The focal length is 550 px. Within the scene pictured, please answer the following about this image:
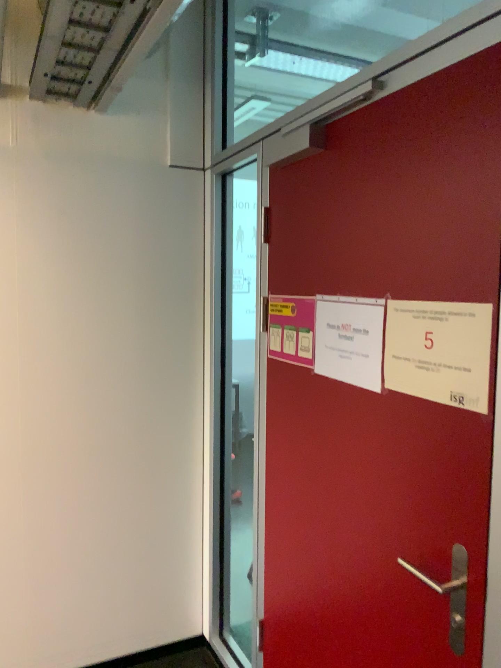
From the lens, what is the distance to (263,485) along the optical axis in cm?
195

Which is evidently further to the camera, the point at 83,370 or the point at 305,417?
the point at 83,370

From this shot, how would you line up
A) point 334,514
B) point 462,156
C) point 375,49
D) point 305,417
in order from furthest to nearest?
point 375,49, point 305,417, point 334,514, point 462,156

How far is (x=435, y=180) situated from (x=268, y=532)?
1314mm

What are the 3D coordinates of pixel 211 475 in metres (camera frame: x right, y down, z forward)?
(-0.16, 0.64, 2.39)

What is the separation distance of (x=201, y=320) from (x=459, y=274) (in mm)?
1438

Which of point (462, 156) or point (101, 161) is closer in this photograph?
point (462, 156)

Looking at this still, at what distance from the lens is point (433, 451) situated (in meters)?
1.18

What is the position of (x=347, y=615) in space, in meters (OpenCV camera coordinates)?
(0.26, 0.78, 1.49)

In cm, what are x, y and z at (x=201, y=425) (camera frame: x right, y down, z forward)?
(-21, 43, 243)

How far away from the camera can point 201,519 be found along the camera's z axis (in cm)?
246

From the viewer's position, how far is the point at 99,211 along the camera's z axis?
220cm

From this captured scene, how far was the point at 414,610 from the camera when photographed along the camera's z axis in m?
1.24

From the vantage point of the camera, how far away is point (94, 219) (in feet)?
7.21

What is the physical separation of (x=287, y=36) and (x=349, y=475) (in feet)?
8.28

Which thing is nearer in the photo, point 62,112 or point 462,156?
point 462,156

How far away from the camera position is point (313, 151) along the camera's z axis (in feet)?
5.29

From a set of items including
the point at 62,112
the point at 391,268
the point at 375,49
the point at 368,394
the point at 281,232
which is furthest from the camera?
the point at 375,49

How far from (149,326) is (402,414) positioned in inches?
52.3

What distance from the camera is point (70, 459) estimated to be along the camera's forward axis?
87.3 inches

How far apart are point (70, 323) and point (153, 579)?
1.17 m

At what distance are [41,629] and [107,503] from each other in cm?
54

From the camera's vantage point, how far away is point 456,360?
112cm
